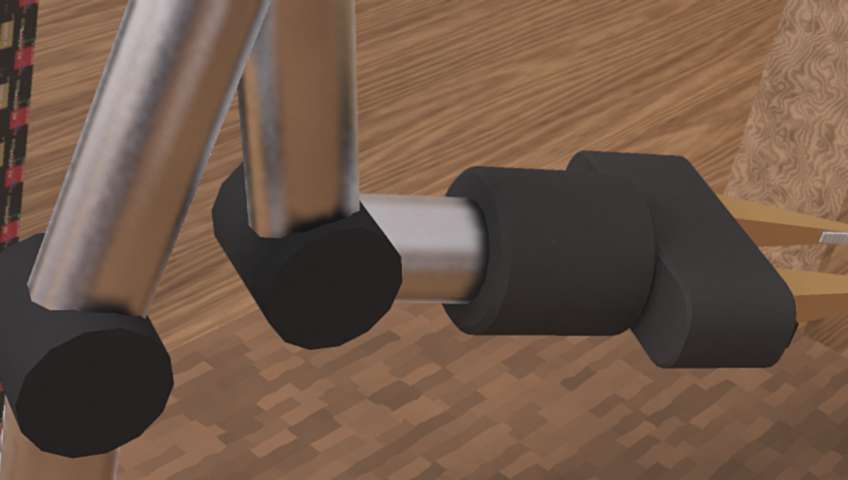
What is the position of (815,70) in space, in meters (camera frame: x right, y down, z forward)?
(0.496, -0.215, 2.239)

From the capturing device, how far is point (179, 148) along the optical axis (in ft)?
1.91

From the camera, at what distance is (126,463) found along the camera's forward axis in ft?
2.76

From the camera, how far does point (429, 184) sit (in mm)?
2732

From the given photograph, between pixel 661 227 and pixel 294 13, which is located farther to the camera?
pixel 661 227

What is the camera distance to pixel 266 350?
938mm

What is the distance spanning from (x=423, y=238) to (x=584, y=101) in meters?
2.42

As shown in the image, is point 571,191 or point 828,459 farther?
point 828,459

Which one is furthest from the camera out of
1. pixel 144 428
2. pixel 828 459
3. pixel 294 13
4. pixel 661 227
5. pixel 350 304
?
pixel 828 459

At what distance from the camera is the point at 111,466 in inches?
25.75

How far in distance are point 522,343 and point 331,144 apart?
14.97 inches

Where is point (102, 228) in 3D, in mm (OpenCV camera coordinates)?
(-107, -4, 591)

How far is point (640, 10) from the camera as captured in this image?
3.47 m

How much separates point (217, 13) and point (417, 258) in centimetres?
16.6

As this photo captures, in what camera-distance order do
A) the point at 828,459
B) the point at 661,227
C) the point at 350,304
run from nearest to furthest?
the point at 350,304 < the point at 661,227 < the point at 828,459

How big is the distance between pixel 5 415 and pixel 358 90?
2334 mm

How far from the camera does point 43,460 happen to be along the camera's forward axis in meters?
0.64

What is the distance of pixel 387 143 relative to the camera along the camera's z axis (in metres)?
2.82

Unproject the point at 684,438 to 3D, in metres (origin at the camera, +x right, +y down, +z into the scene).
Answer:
(0.139, 0.106, 0.944)

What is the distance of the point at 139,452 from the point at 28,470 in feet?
0.69

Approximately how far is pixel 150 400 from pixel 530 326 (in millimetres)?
169

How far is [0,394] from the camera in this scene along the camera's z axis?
2.02m
